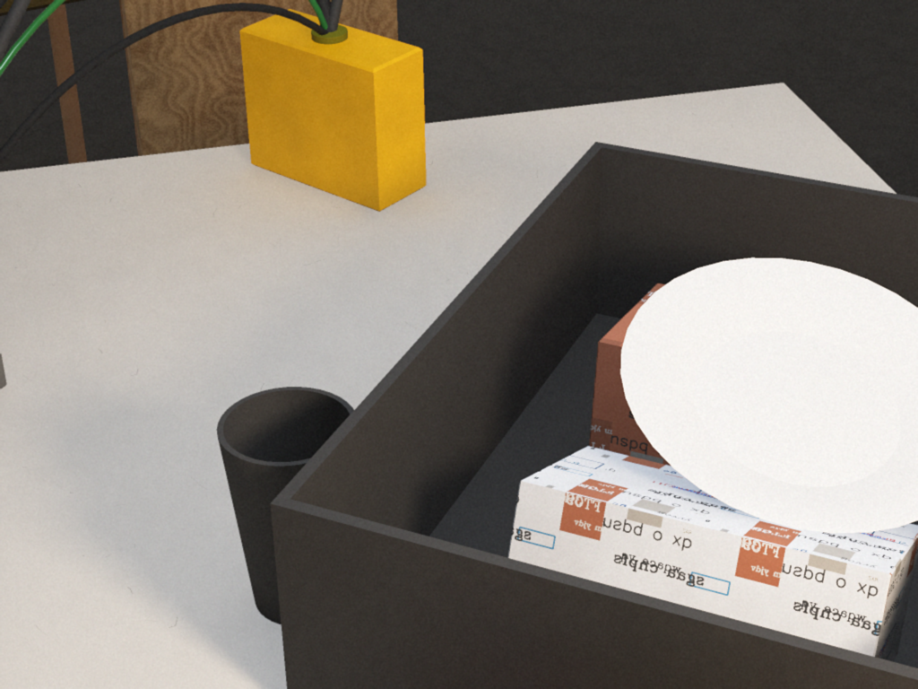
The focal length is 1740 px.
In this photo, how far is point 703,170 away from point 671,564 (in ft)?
1.092

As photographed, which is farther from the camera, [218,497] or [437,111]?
[437,111]

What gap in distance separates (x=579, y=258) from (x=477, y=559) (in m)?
0.376

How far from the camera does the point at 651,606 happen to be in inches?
27.30

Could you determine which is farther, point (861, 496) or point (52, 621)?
point (52, 621)

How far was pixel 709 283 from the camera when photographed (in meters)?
0.901

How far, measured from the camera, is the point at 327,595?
76.9cm

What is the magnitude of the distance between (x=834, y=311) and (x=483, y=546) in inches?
8.65

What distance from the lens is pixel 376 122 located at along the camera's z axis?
121.4cm

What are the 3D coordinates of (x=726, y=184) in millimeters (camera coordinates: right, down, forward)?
(159, -95, 1034)

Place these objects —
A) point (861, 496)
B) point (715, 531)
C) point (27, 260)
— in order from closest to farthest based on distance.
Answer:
1. point (715, 531)
2. point (861, 496)
3. point (27, 260)

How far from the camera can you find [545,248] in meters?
1.001

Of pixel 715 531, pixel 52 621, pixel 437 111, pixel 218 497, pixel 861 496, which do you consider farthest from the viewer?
pixel 437 111

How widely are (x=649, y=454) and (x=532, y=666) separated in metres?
0.238

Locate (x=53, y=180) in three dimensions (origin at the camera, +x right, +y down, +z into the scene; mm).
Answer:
(-304, -123, 1305)

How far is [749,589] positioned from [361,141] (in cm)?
56.6

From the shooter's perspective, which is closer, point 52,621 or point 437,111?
point 52,621

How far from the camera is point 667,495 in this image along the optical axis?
0.813 meters

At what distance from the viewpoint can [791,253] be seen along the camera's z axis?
103.9 centimetres

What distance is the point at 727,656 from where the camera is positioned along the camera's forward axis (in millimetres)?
689

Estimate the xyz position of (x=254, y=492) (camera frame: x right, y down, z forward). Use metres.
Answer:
(-0.096, 0.069, 0.820)

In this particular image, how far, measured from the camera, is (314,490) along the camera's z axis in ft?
2.557

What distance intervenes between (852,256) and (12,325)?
1.740ft
